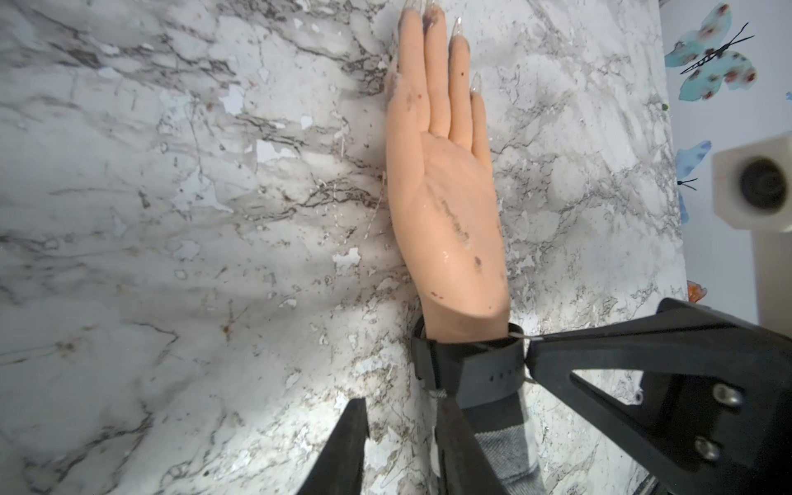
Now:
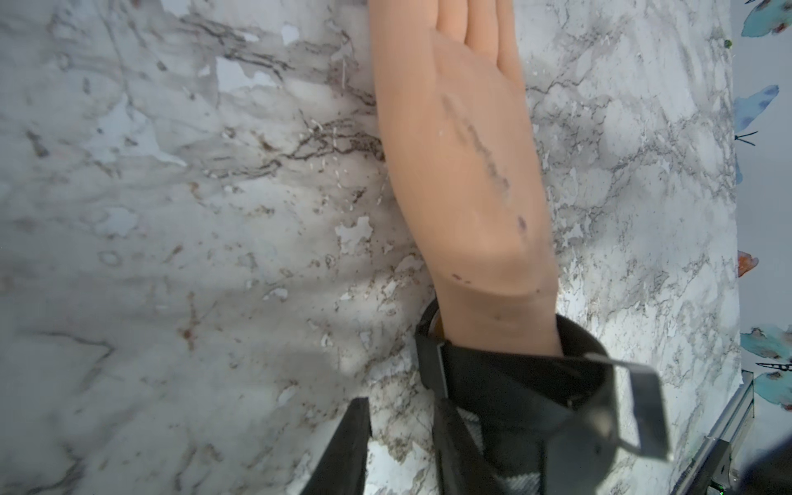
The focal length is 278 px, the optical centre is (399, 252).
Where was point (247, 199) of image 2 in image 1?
[271, 235]
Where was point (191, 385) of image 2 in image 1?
[226, 366]
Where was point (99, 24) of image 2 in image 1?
[187, 123]
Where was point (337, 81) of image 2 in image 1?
[337, 152]
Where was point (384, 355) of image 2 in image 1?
[367, 354]
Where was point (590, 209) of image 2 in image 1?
[541, 244]
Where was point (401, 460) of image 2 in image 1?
[378, 441]
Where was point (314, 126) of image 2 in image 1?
[320, 184]
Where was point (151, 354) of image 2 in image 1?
[201, 342]
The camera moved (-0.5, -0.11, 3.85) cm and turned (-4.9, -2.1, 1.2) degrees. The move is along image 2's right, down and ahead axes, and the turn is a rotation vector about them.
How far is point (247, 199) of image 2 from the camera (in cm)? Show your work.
Same point in image 1: (271, 235)
Lens distortion: small
With the camera's turn undone = (271, 235) rotated by (4.9, 2.1, -1.2) degrees = (282, 214)
Disparity in x = 282 - 247 = 35 px
Pixels from centre = 282 - 399 = -117 px
Depth = (focal length * move right - pixels from centre * move ahead) / disparity = (278 * (-0.5) - (-117) * 3.85) / 35 = (-139 - (-450.45)) / 35 = 311.45 / 35 = 8.9 cm
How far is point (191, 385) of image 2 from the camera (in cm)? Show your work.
Same point in image 1: (226, 366)
Lens distortion: small, but non-square pixels can throw off triangulation
Depth ≈ 8.2 cm
